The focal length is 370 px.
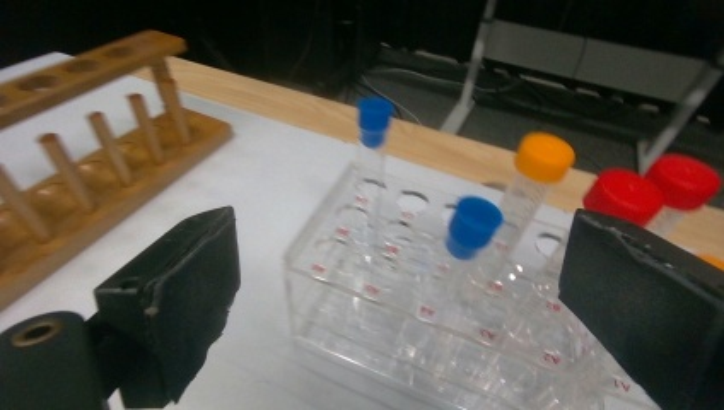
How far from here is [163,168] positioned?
0.945ft

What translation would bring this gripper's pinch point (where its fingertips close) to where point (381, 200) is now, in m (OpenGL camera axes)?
(0.002, 0.008, -0.082)

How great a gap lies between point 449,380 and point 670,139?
5.227 feet

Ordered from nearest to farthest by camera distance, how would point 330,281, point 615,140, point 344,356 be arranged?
point 330,281 < point 344,356 < point 615,140

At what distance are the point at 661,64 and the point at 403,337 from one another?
156.7cm

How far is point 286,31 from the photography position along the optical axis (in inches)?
56.50

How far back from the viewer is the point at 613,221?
0.256 feet

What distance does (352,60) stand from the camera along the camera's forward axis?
162.7cm

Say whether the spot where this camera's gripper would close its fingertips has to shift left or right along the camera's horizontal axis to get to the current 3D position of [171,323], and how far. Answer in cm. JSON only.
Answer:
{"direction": "left", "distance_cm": 4.1}

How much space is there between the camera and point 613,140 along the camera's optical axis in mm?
1551

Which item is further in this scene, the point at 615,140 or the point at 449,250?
the point at 615,140

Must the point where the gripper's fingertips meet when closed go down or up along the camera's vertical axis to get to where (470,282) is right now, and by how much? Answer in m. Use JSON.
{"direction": "down", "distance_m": 0.028}

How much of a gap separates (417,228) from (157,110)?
1.060 feet

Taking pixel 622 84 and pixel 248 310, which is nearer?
pixel 248 310

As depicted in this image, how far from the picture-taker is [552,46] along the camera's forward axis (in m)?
1.39

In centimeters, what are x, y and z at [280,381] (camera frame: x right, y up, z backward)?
(-4.2, -9.3, -19.3)

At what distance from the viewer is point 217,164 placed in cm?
31.9

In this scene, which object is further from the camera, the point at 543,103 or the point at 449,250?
the point at 543,103

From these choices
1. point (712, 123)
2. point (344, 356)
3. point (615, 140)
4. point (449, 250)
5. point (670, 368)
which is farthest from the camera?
point (712, 123)

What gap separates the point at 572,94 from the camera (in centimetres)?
183.4

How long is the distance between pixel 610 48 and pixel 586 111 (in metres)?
0.46

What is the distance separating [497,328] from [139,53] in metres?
0.30

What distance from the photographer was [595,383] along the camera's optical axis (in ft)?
0.44

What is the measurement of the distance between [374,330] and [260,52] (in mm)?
1526

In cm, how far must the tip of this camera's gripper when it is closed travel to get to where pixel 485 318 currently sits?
6.9

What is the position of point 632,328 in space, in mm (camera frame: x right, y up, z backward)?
(51, -24, -70)

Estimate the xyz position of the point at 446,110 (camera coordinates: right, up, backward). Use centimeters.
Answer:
(38.1, 42.1, -166.0)
